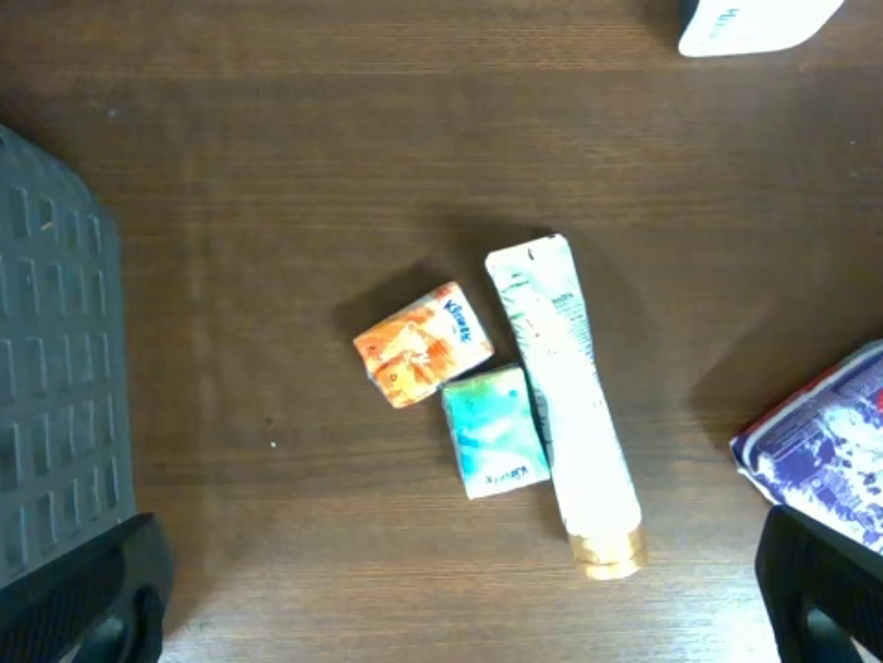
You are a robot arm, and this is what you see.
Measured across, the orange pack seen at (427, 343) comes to 5.3 cm.
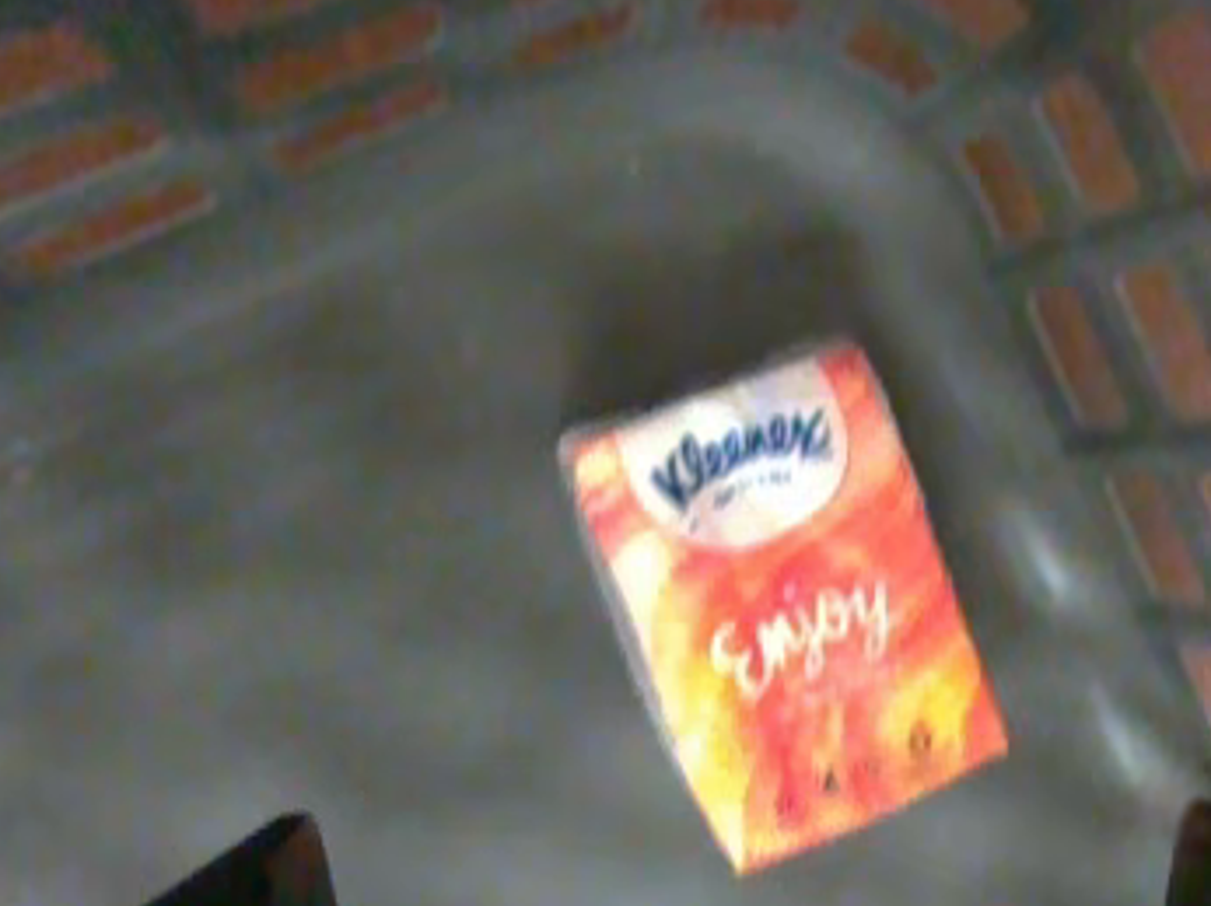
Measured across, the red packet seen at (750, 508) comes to 5.2 cm.
